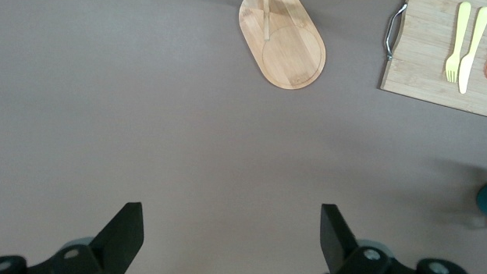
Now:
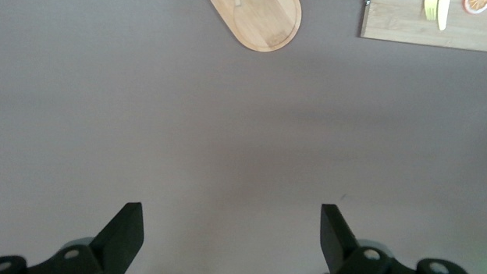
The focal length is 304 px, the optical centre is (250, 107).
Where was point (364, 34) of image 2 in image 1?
[383, 87]
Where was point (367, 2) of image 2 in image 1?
[390, 57]
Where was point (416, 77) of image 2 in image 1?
[433, 136]
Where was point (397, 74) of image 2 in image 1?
[414, 130]
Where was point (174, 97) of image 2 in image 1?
[195, 119]
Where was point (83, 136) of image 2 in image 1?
[106, 141]
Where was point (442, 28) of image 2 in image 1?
[462, 92]
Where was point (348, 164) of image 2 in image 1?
[355, 214]
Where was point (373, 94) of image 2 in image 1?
[388, 146]
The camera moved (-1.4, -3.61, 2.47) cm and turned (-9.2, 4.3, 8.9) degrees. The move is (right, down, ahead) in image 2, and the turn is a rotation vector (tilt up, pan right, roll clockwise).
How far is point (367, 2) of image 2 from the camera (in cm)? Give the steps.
Same point in image 1: (390, 57)
Lens distortion: small
Corrected for the turn = (390, 57) rotated by (9.2, -4.3, -8.9) degrees = (356, -12)
Disparity in y = -12 - 2 = -14 px
Pixels from centre = -12 - 107 = -119 px
Depth = (focal length × move down - pixels from centre × move ahead) / disparity = (304 × (-3.61) - (-119) × 2.47) / (-14) = (-1097.44 - (-293.93)) / (-14) = -803.51 / (-14) = 57.4 cm
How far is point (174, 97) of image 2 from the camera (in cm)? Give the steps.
Same point in image 1: (195, 119)
Lens distortion: small
Corrected for the turn = (195, 119) rotated by (9.2, -4.3, -8.9) degrees = (170, 80)
Disparity in y = 80 - 97 = -17 px
Pixels from centre = 80 - 107 = -27 px
Depth = (focal length × move down - pixels from centre × move ahead) / disparity = (304 × (-3.61) - (-27) × 2.47) / (-17) = (-1097.44 - (-66.69)) / (-17) = -1030.75 / (-17) = 60.6 cm
